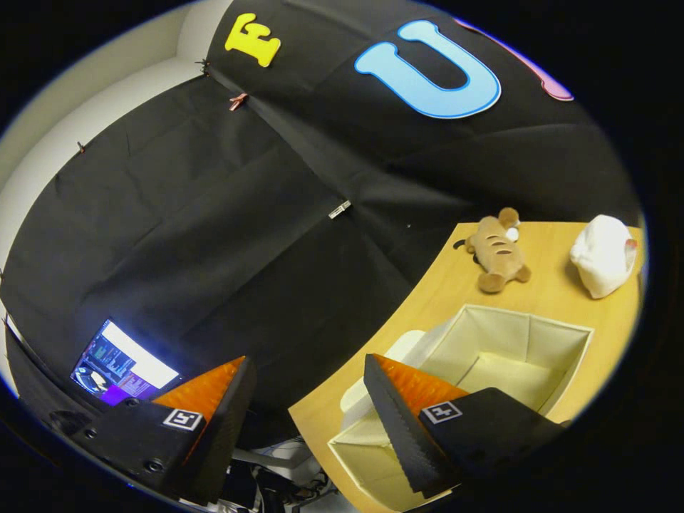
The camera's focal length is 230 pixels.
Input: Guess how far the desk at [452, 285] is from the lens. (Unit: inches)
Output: 20.9 inches
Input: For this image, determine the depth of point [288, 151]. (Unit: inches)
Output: 35.2 inches
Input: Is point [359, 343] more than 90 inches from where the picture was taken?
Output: no
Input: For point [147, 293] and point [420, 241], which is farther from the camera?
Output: point [420, 241]
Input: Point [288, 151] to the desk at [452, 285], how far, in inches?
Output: 33.7 inches
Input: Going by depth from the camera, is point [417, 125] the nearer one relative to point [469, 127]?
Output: no
